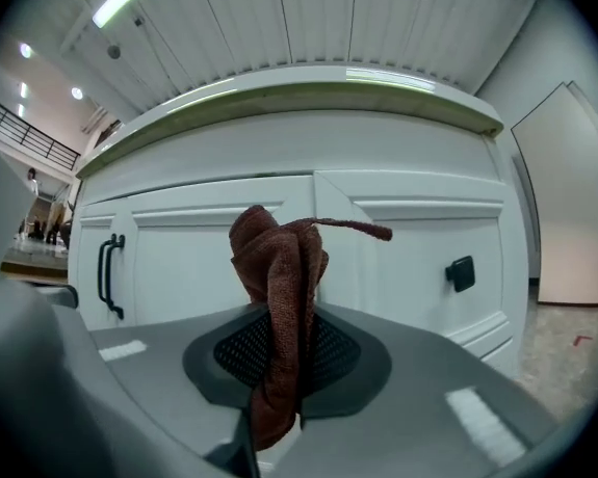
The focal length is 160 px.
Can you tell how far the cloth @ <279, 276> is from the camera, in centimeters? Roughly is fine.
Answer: Approximately 8 centimeters
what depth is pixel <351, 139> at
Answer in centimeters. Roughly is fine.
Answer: Approximately 15 centimeters
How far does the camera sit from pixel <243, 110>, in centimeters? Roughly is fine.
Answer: Approximately 15 centimeters
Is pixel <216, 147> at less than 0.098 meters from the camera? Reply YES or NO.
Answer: NO
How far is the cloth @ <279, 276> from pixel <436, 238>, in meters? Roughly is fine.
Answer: Approximately 0.16 meters
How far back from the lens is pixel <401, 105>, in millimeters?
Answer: Approximately 137 millimeters
